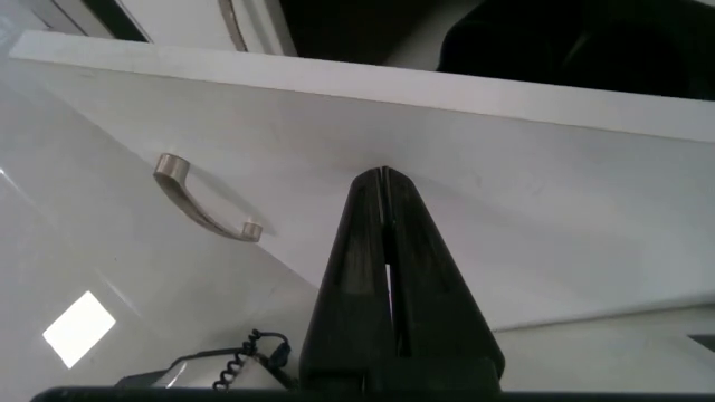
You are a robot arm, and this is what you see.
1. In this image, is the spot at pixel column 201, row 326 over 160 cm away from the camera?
No
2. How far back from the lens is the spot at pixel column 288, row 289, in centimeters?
About 88.5 cm from the camera.
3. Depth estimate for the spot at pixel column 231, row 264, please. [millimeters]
Looks like 920 mm.
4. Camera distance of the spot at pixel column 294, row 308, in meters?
Estimated at 0.868 m.
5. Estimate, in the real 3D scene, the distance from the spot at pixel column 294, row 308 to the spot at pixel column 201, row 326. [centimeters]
23.2 cm or so.
